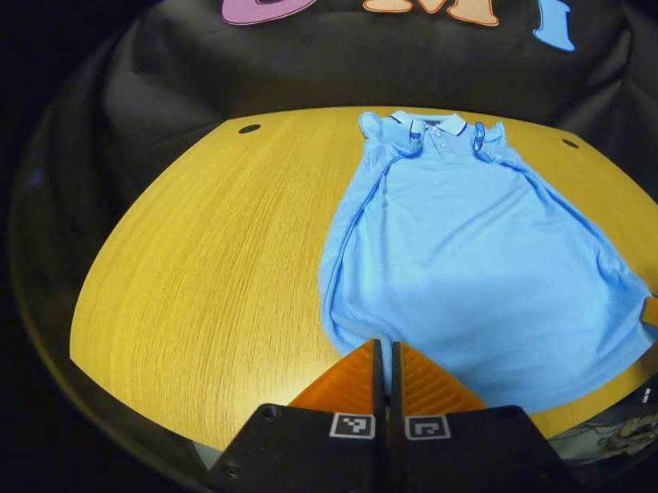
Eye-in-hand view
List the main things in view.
Shirt, table, gripper, dark cloth, colourful letters
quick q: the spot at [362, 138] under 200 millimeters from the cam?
No.
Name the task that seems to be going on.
Folding a shirt
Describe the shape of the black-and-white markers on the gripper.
The markers are square.
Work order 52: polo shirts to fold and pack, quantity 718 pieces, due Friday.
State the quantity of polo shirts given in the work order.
The work order gives a quantity of 718 pieces.
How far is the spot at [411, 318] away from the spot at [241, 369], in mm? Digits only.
142
